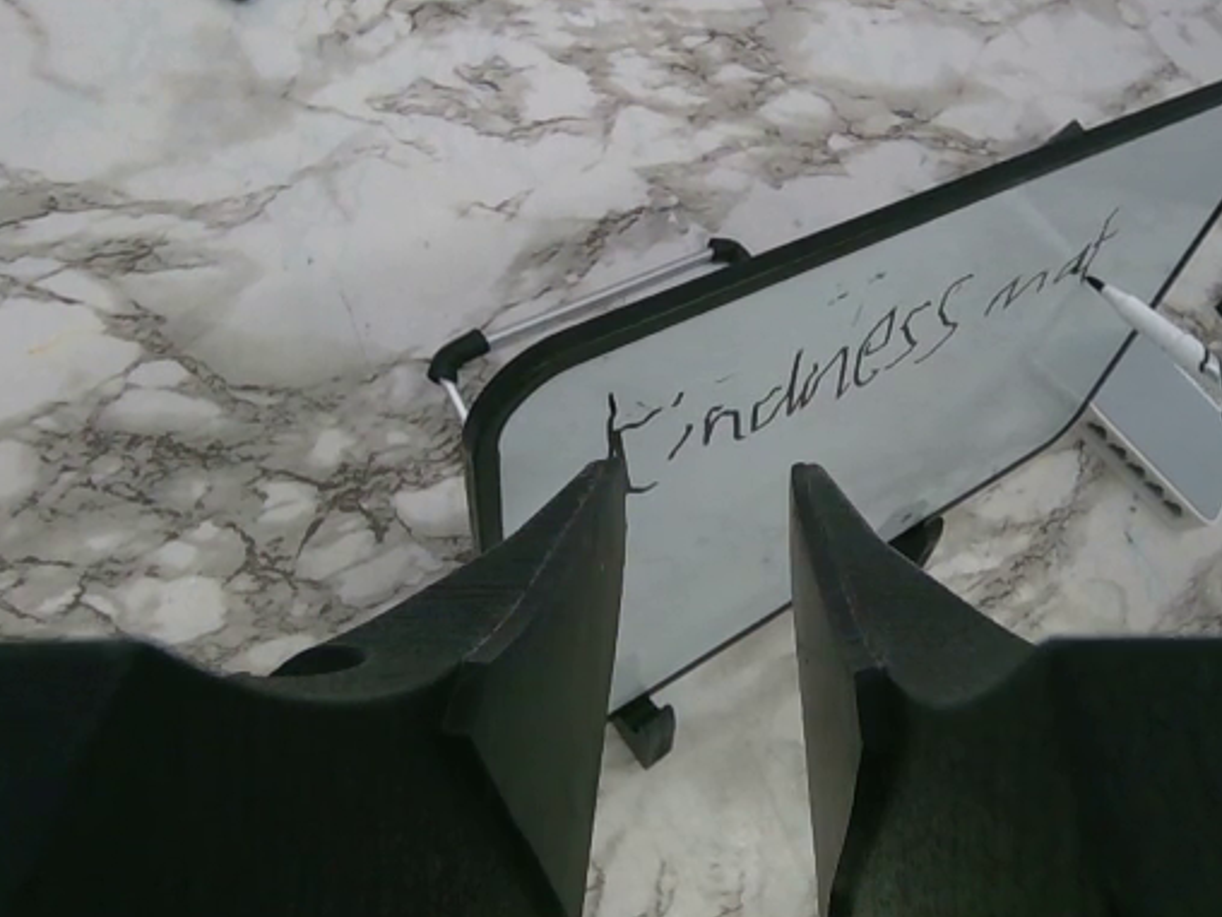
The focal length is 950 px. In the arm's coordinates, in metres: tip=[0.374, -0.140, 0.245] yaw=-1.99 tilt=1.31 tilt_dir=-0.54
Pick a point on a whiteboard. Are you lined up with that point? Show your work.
Whiteboard: pixel (915, 347)
Going straight down, the gripper lands at: (469, 646)
Error right in the picture: about 0.088 m
Error up in the picture: about 0.066 m
Picture right, in the arm's axes = (cos(yaw), sin(yaw)) = (cos(-1.99), sin(-1.99)) = (-0.407, -0.913)
Picture up, in the arm's axes = (-sin(yaw), cos(yaw)) = (0.913, -0.407)
Move = error right * picture right + error up * picture up = 0.088 * (-0.407, -0.913) + 0.066 * (0.913, -0.407) = (0.024, -0.107) m
Goal = tip + move = (0.374, -0.140) + (0.024, -0.107) = (0.398, -0.247) m
Distance to move = sqrt(0.024^2 + (-0.107)^2) = 0.110 m
Lined up (within 0.02 m)? 0.110 >= 0.02, so no
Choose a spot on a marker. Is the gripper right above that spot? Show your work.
Marker: pixel (1187, 352)
Going straight down, the gripper lands at: (469, 646)
Error right in the picture: about 0.187 m
Error up in the picture: about 0.081 m
Picture right, in the arm's axes = (cos(yaw), sin(yaw)) = (cos(-1.99), sin(-1.99)) = (-0.407, -0.913)
Picture up, in the arm's axes = (-sin(yaw), cos(yaw)) = (0.913, -0.407)
Move = error right * picture right + error up * picture up = 0.187 * (-0.407, -0.913) + 0.081 * (0.913, -0.407) = (-0.002, -0.204) m
Goal = tip + move = (0.374, -0.140) + (-0.002, -0.204) = (0.372, -0.344) m
Distance to move = sqrt((-0.002)^2 + (-0.204)^2) = 0.204 m
Lined up (within 0.02 m)? 0.204 >= 0.02, so no
